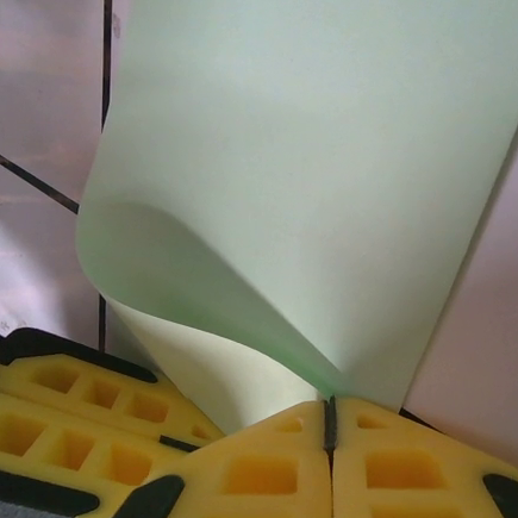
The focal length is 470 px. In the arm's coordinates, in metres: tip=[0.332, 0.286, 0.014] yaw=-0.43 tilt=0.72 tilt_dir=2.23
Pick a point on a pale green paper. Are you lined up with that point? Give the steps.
Pale green paper: at (314, 116)
Where the gripper would land if it went straight down: (341, 419)
Error right in the image ≈ -0.003 m
Error up in the image ≈ 0.060 m
Image right, in the arm's axes = (cos(yaw), sin(yaw)) = (cos(-0.43), sin(-0.43)) = (0.909, -0.417)
Image up, in the arm's axes = (-sin(yaw), cos(yaw)) = (0.417, 0.909)
Move = error right × image right + error up × image up = -0.003 × (0.909, -0.417) + 0.060 × (0.417, 0.909) = (0.022, 0.056) m
Goal = tip + move = (0.332, 0.286) + (0.022, 0.056) = (0.354, 0.342) m
Length of the move = √(0.022² + 0.056²) = 0.060 m
Lined up (within 0.02 m)? 0.060 ≥ 0.02, so no
